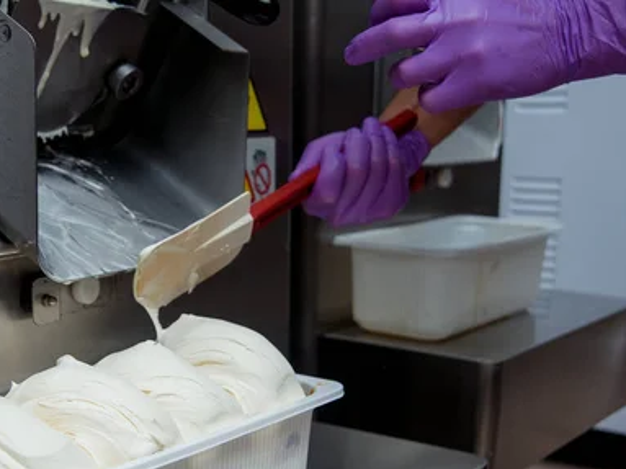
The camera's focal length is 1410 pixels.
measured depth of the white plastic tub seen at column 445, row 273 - 1.8 m.
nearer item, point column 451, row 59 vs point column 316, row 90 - Point column 451, row 59.
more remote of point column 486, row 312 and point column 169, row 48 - Point column 486, row 312.
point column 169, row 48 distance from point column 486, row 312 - 0.6 m.
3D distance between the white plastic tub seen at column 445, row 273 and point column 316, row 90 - 0.3 m.
